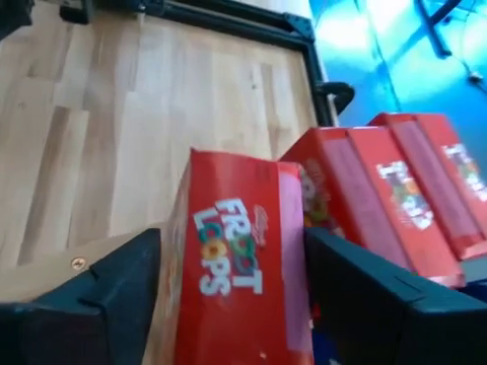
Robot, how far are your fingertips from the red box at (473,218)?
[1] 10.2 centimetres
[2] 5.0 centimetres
[1]
